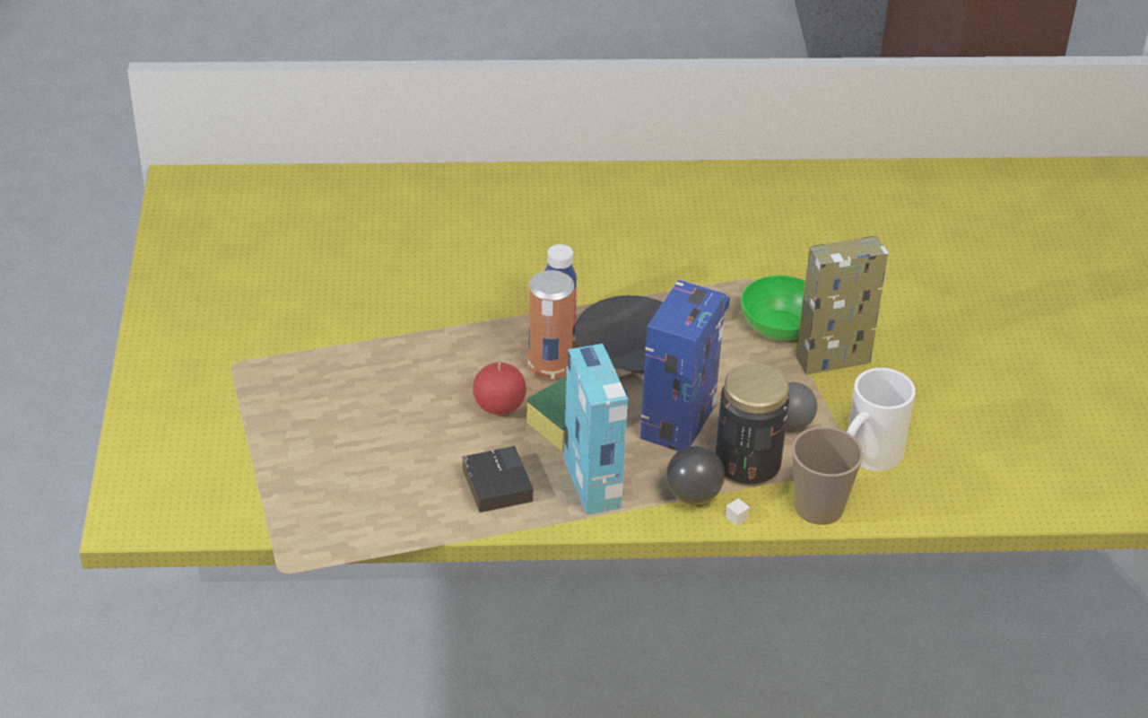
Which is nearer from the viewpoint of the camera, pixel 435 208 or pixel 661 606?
pixel 435 208

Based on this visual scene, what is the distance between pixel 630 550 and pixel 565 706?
3.078 ft

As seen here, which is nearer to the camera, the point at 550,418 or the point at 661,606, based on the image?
the point at 550,418

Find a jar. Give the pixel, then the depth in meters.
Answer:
(752,423), 2.291 meters

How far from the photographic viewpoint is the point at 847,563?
339.7 cm

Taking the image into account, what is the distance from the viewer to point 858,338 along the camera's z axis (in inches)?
98.00

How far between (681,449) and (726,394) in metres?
0.125

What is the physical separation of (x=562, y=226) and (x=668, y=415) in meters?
0.440

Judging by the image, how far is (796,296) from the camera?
258.7cm

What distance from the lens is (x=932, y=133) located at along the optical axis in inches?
111.17

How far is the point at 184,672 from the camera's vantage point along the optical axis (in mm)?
3209

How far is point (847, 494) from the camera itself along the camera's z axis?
7.526 feet

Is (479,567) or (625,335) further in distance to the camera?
(479,567)

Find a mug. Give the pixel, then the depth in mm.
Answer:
[882,416], 2327 mm

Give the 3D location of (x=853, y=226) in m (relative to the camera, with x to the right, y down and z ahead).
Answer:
(0.372, -0.176, 2.730)

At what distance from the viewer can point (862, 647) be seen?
3281mm

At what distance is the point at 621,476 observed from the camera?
7.518 ft

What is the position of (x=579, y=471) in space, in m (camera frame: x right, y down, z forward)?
(0.007, 0.127, 2.315)

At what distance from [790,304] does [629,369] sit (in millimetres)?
248
